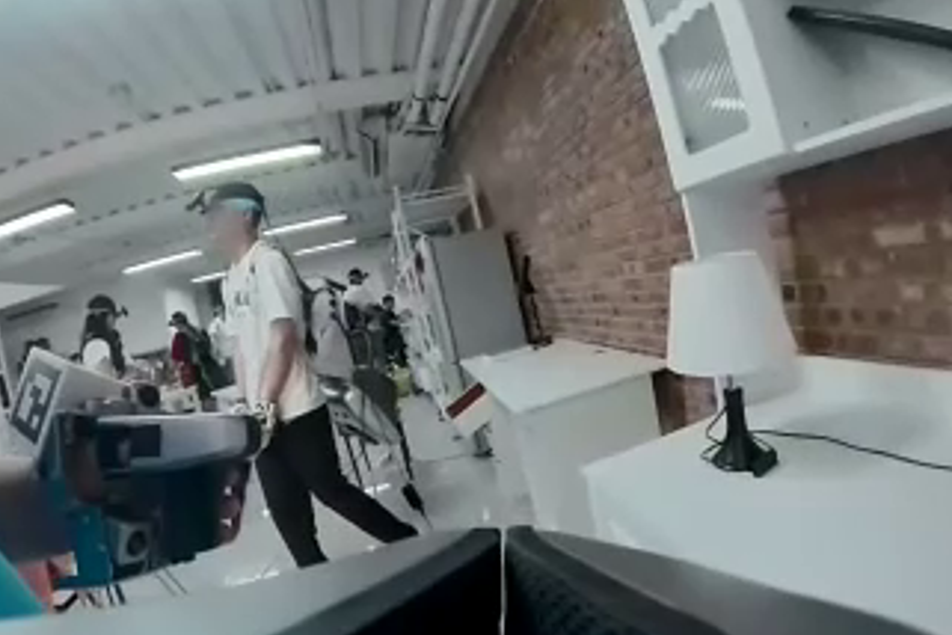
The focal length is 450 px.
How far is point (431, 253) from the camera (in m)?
2.797
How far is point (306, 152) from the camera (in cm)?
321.9
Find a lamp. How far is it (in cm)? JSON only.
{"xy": [725, 304], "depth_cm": 62.6}
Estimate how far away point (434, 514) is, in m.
2.389
